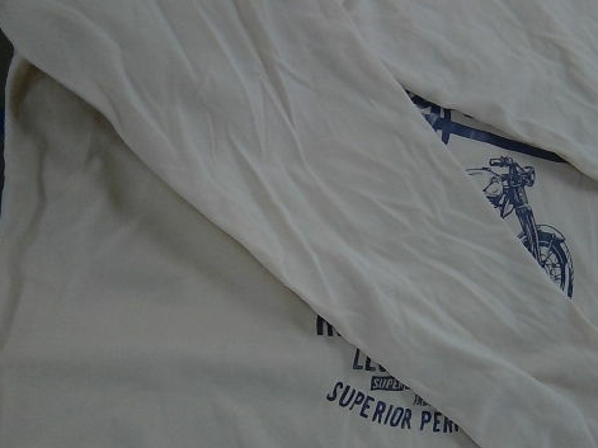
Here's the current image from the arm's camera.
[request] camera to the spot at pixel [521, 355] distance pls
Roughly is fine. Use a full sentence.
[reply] The estimated depth of the spot at pixel [521, 355] from the camera is 0.32 m.
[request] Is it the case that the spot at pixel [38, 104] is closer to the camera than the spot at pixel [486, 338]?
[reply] yes
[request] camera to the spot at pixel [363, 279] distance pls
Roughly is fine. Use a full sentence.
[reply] In this image, the depth of the spot at pixel [363, 279] is roughly 0.28 m.
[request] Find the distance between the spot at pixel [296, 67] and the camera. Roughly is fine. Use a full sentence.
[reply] The camera sees the spot at pixel [296, 67] at a depth of 0.29 m.
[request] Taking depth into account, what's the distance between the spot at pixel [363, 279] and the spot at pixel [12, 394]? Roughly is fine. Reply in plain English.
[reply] Straight-line distance, the spot at pixel [363, 279] to the spot at pixel [12, 394]: 0.15 m.
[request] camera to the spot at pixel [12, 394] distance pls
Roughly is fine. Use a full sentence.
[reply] In this image, the depth of the spot at pixel [12, 394] is roughly 0.23 m.
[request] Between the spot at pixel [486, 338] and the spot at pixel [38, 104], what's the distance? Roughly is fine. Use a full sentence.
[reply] Taking depth into account, the spot at pixel [486, 338] and the spot at pixel [38, 104] are 0.24 m apart.
